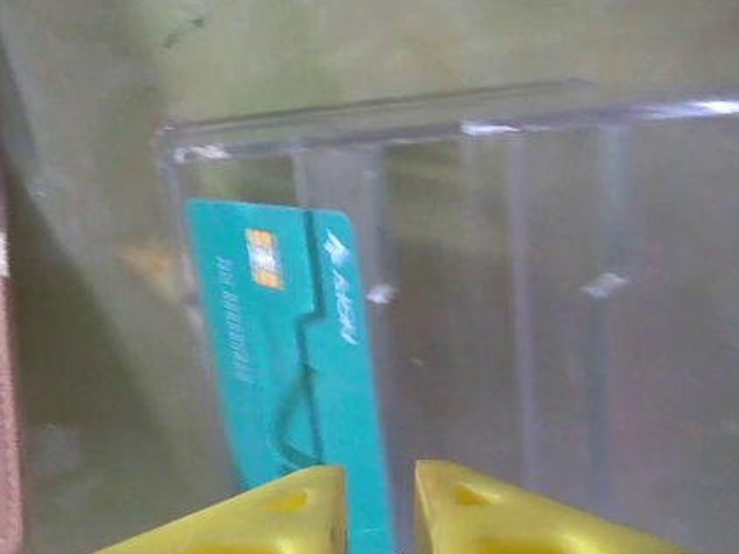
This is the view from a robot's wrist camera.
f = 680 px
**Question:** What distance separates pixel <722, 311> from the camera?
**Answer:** Maybe 15.5 cm.

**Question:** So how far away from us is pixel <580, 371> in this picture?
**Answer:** Approximately 16.1 cm.

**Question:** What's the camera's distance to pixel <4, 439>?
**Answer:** 15.0 cm or so.

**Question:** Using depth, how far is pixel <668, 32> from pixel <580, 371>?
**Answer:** ~7.7 cm

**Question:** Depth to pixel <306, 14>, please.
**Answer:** Depth: 14.0 cm.

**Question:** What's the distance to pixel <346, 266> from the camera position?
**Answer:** Close to 11.0 cm.

